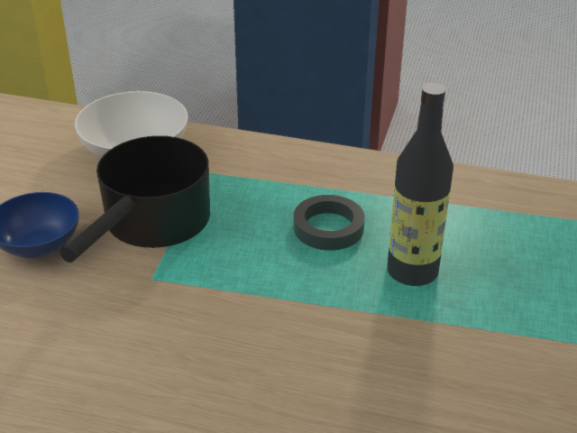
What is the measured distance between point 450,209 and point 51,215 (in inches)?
24.81

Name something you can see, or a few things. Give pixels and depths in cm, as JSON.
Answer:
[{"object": "pot", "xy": [150, 178], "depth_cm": 144.6}, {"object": "bowl", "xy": [37, 224], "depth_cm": 136.5}]

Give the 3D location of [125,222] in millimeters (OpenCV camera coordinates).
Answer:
(-243, 9, 1310)

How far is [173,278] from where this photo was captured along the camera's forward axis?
1275 millimetres

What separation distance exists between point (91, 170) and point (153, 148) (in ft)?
0.48

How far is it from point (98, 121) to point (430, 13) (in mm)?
2914

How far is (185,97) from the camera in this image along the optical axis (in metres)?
3.52

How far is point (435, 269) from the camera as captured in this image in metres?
1.26

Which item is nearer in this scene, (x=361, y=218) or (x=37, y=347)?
(x=37, y=347)

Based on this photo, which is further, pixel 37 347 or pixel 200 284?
pixel 200 284

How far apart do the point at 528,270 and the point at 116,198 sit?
24.21 inches

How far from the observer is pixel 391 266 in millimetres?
1269

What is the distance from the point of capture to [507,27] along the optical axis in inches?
159.37

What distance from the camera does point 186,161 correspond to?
141.6 centimetres

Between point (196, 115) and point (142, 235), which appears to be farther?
point (196, 115)

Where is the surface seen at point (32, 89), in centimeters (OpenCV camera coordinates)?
(-63.9, -31.7, 219.4)

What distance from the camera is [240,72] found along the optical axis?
278.0 centimetres

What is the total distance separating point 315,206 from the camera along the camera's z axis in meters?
1.38
